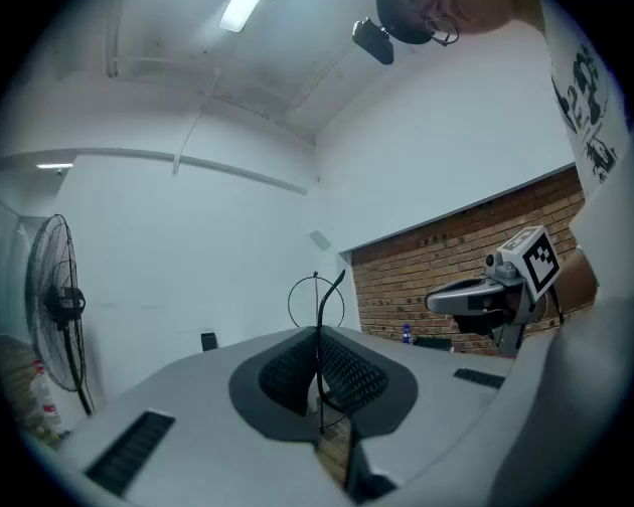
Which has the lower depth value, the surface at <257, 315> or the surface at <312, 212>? surface at <257, 315>
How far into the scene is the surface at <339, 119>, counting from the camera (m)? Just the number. 1.75
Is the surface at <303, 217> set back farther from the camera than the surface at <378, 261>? Yes
